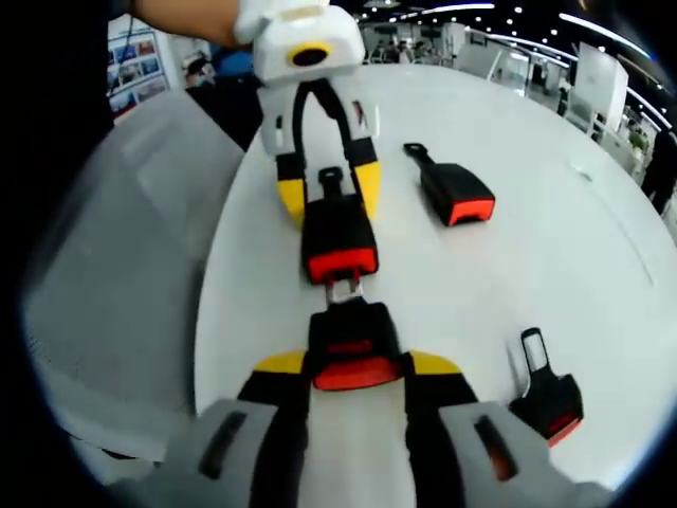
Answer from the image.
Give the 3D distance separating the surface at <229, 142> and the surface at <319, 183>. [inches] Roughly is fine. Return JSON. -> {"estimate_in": 9}
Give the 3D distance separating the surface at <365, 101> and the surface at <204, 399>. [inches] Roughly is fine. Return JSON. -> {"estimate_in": 10}
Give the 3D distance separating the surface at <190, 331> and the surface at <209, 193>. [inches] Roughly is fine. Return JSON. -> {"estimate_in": 7}
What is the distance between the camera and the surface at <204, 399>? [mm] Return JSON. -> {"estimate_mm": 115}
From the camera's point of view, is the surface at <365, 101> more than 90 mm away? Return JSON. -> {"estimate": true}
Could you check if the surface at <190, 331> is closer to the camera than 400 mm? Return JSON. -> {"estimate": true}
